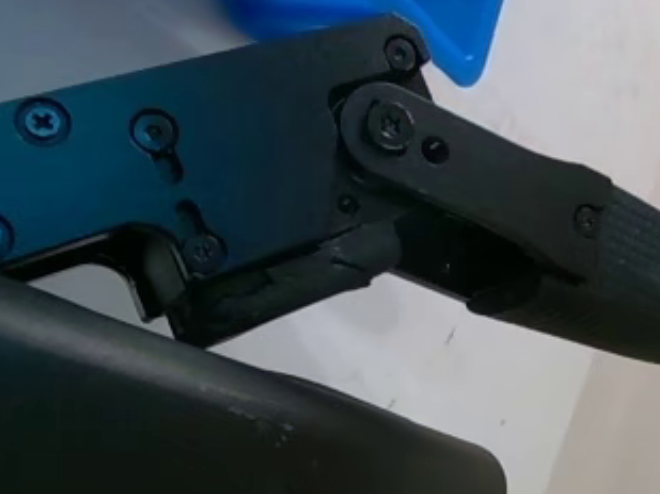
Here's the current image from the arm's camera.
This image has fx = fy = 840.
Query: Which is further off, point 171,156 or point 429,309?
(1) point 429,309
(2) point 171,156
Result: (1) point 429,309
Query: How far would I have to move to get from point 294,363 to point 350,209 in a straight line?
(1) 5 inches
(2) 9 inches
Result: (2) 9 inches
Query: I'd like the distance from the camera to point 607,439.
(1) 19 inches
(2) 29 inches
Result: (2) 29 inches
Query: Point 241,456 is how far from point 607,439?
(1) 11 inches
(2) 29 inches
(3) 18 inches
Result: (2) 29 inches
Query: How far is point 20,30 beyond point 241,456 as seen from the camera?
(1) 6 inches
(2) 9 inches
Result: (1) 6 inches
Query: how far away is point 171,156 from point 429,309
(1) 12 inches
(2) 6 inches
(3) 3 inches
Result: (1) 12 inches
